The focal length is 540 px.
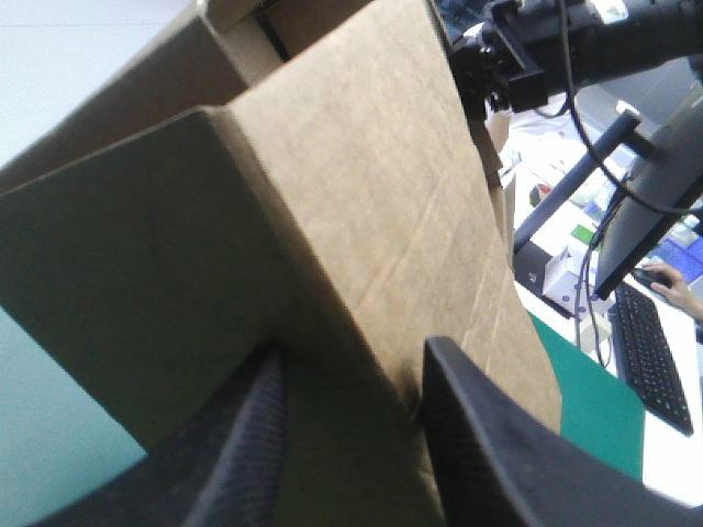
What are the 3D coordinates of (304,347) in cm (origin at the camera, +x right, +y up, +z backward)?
(-0.9, -2.3, -11.1)

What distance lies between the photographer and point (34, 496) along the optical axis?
376mm

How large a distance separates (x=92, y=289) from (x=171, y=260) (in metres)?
0.030

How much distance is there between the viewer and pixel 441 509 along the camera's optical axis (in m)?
0.124

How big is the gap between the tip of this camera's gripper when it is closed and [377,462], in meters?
0.021

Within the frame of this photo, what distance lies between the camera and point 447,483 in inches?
3.89

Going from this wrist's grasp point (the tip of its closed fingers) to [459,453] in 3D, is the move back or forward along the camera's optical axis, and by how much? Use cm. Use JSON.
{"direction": "back", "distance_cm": 3.2}

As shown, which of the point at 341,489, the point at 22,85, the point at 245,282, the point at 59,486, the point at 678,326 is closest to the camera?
the point at 245,282

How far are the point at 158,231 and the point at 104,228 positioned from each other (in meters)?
0.014

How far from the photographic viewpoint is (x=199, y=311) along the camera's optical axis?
0.117 meters

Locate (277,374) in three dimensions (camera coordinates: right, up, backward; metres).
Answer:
(-0.014, -0.027, -0.105)

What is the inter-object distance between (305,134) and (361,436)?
6.7 centimetres

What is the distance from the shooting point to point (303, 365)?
114mm

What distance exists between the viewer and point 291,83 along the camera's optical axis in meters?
0.109

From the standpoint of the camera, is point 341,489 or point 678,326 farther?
point 678,326

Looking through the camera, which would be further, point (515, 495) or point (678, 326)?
point (678, 326)

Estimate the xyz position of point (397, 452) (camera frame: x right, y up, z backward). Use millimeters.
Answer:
(11, -47, -119)

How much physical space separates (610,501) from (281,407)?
0.211 ft

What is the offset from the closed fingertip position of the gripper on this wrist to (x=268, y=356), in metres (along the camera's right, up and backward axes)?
(-0.017, 0.008, 0.013)

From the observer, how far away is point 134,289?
0.396 ft

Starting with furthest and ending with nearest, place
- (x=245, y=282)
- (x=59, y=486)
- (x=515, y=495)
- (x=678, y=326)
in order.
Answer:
(x=678, y=326), (x=59, y=486), (x=245, y=282), (x=515, y=495)

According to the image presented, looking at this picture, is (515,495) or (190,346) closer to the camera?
(515,495)

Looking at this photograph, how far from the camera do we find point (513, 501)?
62mm

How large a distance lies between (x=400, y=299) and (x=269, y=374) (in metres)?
0.043

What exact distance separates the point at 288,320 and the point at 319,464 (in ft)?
0.151

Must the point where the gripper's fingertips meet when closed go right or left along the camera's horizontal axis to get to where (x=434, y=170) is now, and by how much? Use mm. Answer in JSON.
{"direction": "right", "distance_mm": 29}

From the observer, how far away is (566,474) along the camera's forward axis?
0.067 meters
